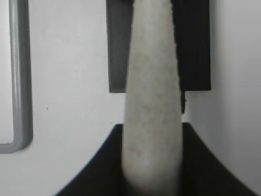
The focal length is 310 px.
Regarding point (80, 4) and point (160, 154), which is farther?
point (80, 4)

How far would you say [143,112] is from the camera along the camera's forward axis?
0.286ft

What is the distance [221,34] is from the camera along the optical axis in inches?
9.08

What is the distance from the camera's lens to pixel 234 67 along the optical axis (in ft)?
0.763

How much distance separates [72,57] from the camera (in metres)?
0.243

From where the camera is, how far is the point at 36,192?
0.258 meters

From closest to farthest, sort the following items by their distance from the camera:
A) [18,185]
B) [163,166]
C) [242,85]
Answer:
[163,166]
[242,85]
[18,185]

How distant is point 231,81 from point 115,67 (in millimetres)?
89

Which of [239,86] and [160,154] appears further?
[239,86]

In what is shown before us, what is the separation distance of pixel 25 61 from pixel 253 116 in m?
0.178

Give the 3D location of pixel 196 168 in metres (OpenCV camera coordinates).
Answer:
(0.018, 0.019, 0.086)

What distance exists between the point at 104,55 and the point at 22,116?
0.250ft

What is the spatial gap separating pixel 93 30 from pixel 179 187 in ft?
0.566

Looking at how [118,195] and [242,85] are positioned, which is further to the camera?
[242,85]

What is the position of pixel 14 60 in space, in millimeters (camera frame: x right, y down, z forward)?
(-85, -28, 240)

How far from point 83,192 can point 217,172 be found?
3.5 centimetres

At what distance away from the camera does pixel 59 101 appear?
0.247 meters

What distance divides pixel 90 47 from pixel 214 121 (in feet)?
0.361

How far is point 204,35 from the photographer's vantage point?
22.9 centimetres

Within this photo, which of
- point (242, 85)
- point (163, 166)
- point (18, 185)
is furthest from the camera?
point (18, 185)

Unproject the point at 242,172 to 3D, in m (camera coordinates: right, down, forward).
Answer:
(0.087, 0.058, 0.242)

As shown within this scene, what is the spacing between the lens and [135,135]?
87 mm

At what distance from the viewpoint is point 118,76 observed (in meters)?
0.239
